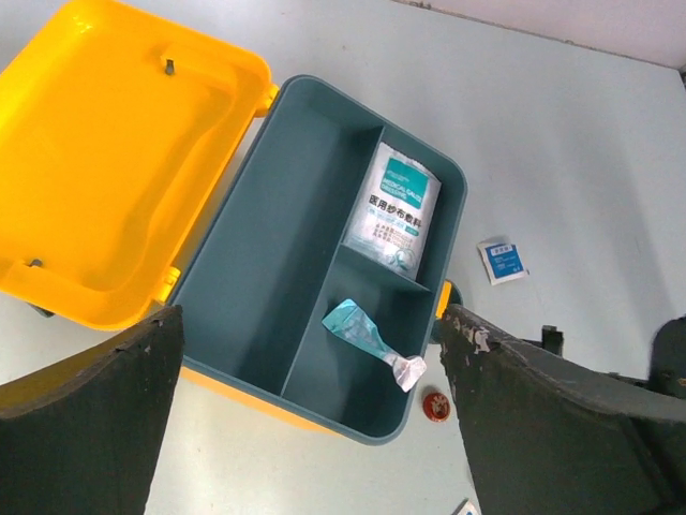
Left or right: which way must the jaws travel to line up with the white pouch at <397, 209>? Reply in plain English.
Horizontally, the white pouch at <397, 209> is offset from the gripper to the right.
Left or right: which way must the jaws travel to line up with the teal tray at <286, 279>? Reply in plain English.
Horizontally, the teal tray at <286, 279> is offset from the gripper to the left.
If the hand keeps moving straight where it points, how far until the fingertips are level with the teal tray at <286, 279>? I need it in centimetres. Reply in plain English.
Looking down the gripper's axis, the fingertips are behind the teal tray at <286, 279> by 10.1 centimetres.
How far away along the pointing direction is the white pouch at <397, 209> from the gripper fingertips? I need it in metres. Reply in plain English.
The white pouch at <397, 209> lies ahead of the gripper tips, along the gripper axis, by 0.163 metres.
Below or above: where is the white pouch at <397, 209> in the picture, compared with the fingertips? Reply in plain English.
The white pouch at <397, 209> appears above the fingertips in the picture.
